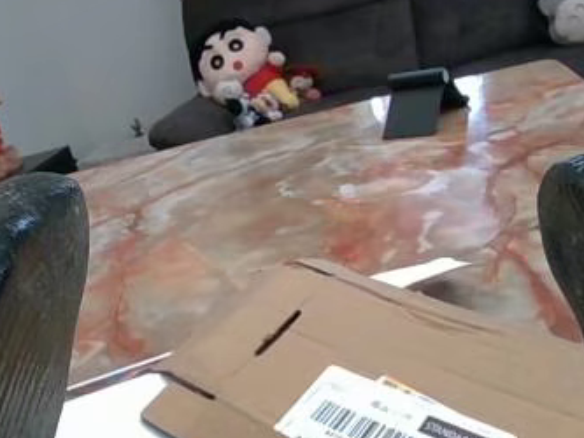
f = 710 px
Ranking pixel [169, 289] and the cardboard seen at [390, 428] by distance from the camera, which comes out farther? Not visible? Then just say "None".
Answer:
pixel [169, 289]
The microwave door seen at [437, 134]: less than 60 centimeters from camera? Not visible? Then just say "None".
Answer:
None
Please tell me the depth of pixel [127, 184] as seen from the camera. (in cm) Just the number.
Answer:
96.8
